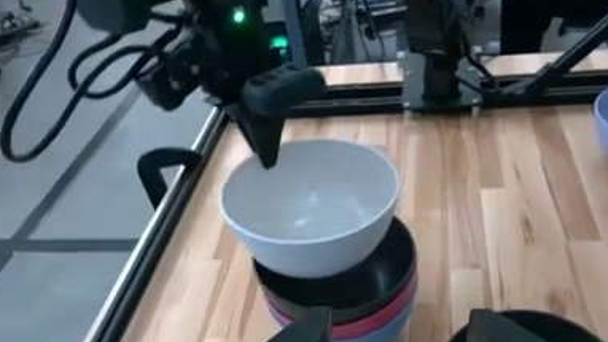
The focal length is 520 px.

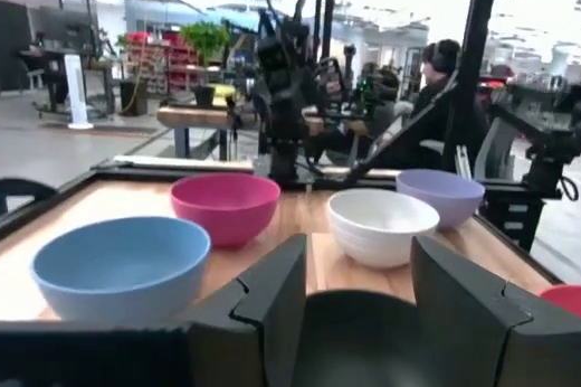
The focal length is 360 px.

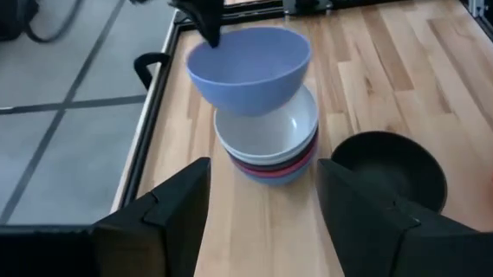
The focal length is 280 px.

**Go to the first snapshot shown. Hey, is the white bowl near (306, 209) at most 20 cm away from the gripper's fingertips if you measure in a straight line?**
No.

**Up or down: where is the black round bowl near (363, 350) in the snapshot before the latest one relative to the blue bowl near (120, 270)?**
Down.

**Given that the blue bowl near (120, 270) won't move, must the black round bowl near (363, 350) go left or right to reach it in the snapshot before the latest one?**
Left.

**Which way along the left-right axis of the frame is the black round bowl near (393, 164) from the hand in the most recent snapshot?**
Right.

